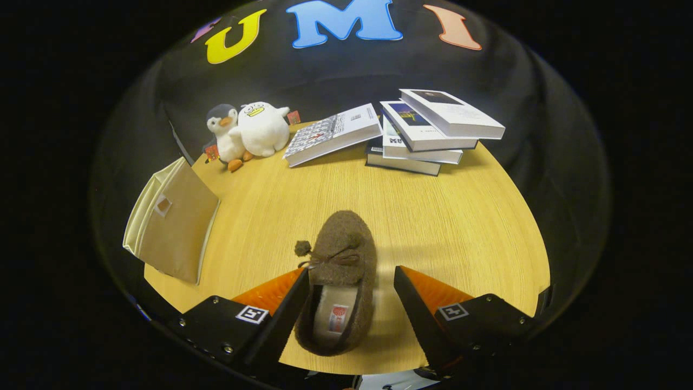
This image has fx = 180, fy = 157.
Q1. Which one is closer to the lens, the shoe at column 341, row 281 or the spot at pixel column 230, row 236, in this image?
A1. The shoe at column 341, row 281

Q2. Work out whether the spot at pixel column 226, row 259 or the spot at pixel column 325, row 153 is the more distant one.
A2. The spot at pixel column 325, row 153

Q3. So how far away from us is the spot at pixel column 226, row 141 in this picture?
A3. 0.399 meters

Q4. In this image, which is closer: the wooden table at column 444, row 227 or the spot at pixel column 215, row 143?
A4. The wooden table at column 444, row 227

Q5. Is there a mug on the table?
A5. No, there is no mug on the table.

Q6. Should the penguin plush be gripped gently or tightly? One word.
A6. Gently

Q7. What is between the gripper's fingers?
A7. a brown shoe

